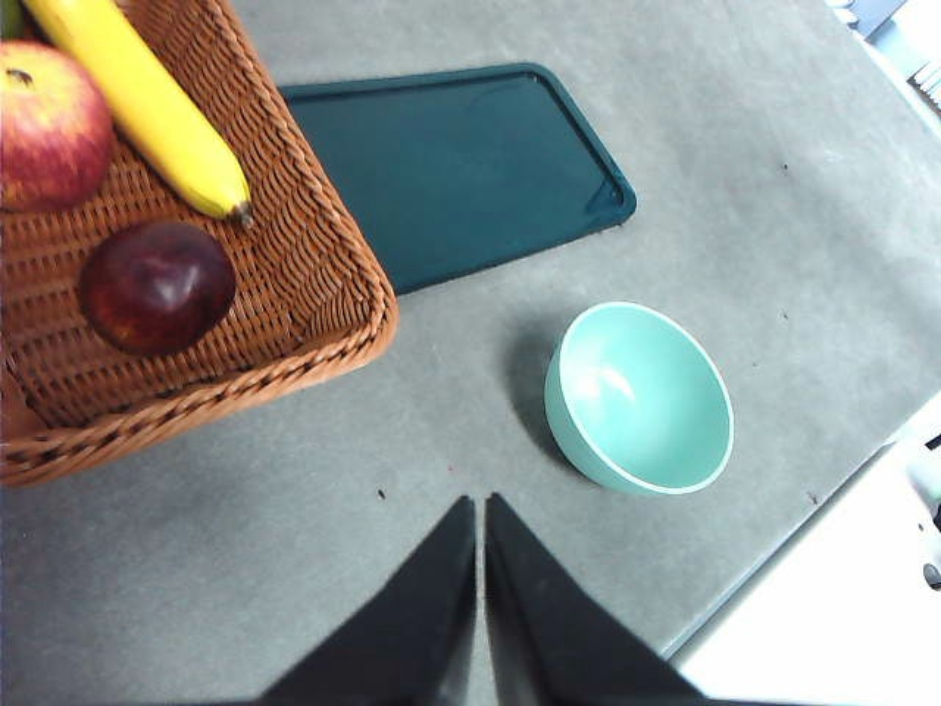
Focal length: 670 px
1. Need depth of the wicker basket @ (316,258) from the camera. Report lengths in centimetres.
35.3 centimetres.
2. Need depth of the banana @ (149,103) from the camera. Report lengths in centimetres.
34.2 centimetres.
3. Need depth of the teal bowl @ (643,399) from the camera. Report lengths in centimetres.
45.1 centimetres.
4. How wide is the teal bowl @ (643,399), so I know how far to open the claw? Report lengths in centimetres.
11.8 centimetres.
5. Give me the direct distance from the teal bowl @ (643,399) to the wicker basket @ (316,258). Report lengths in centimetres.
23.4 centimetres.
